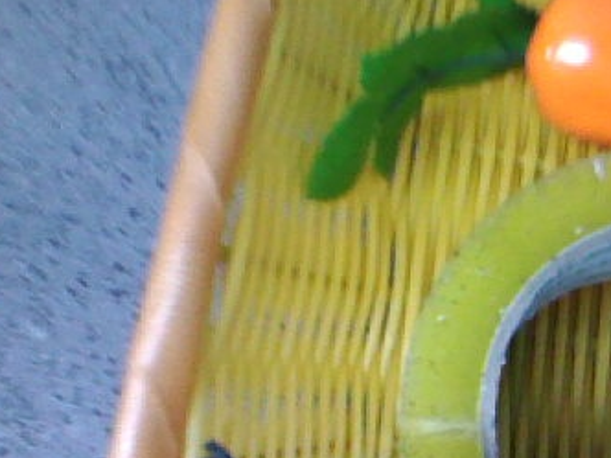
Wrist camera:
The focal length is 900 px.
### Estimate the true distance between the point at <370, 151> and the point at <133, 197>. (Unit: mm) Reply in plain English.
The actual distance between the point at <370, 151> and the point at <133, 197> is close to 73 millimetres.

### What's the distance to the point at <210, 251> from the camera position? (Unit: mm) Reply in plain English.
The point at <210, 251> is at a depth of 179 millimetres.

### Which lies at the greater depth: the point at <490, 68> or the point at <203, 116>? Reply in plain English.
For the point at <490, 68> versus the point at <203, 116>, the deeper object is the point at <490, 68>.

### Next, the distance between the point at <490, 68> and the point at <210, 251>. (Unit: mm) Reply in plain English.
From the point at <490, 68> to the point at <210, 251> it is 88 millimetres.

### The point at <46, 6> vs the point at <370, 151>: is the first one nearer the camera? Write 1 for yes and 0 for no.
0

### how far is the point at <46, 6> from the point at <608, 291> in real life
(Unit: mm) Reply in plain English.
The actual distance between the point at <608, 291> and the point at <46, 6> is close to 177 millimetres.

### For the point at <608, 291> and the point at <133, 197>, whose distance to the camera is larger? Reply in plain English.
Of the two, the point at <608, 291> and the point at <133, 197>, the farther is the point at <133, 197>.

